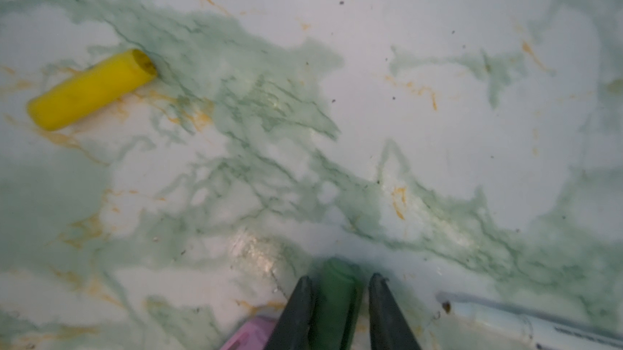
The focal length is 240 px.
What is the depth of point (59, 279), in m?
0.099
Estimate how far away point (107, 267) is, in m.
0.098
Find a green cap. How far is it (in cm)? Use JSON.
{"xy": [336, 308], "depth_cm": 8.4}
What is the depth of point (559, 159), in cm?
9.4
